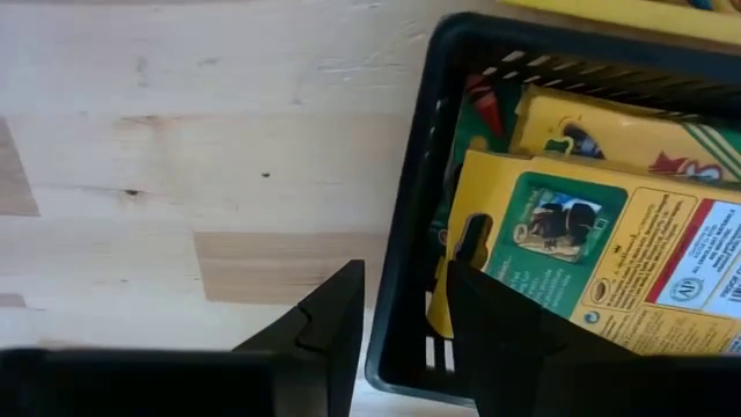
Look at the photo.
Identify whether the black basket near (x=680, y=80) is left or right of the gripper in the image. My answer: right.
